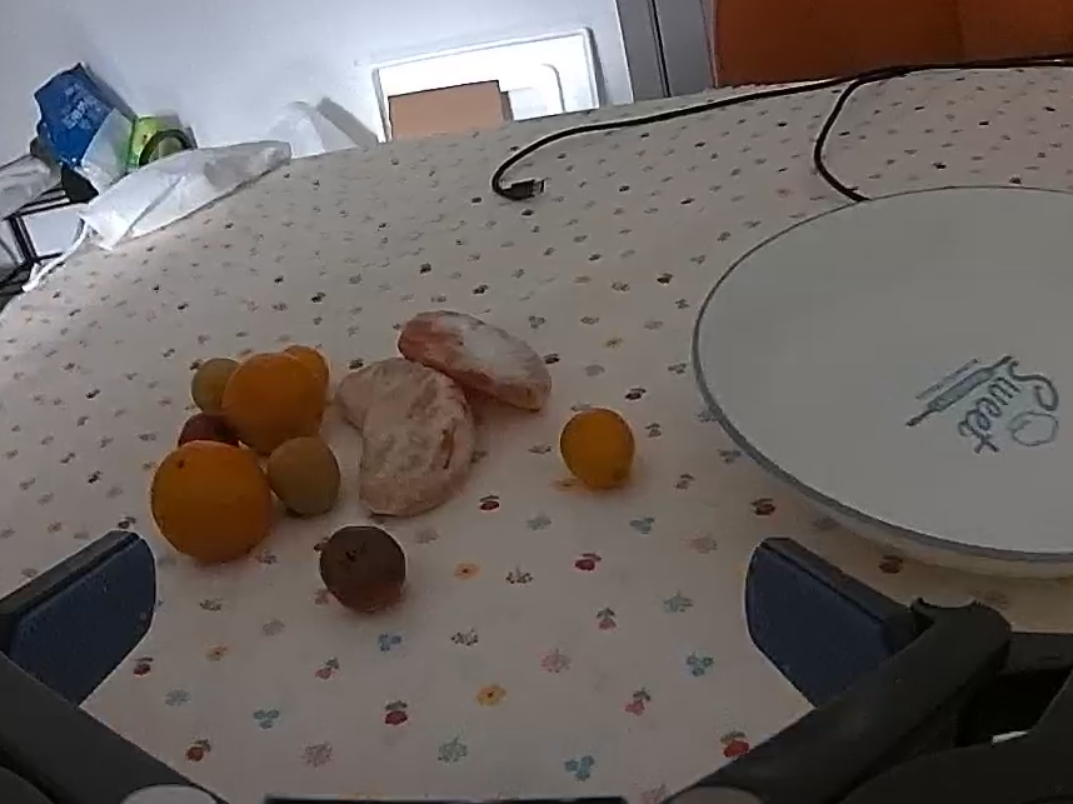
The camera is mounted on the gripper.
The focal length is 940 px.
The small dark brown fruit near [359, 562] is roughly 2.5cm across.
In the real scene, the small dark brown fruit near [359, 562] and the white plate near [1019, 380] are separated by 22.2cm, point to point.
The camera depth at the white plate near [1019, 380] is 26.9cm.
